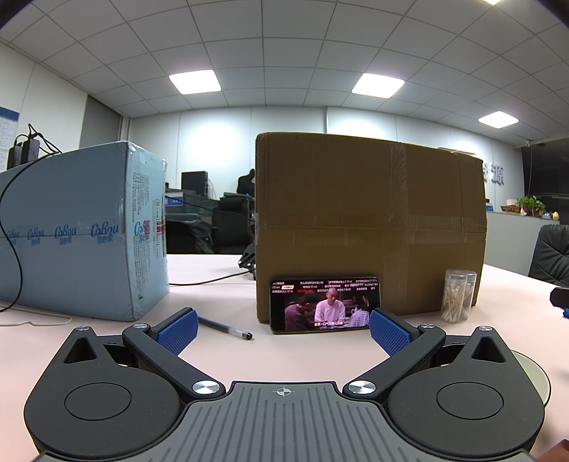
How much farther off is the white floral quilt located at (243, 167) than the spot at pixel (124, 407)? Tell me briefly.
This photo doesn't show any white floral quilt.

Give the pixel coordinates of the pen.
(226, 328)

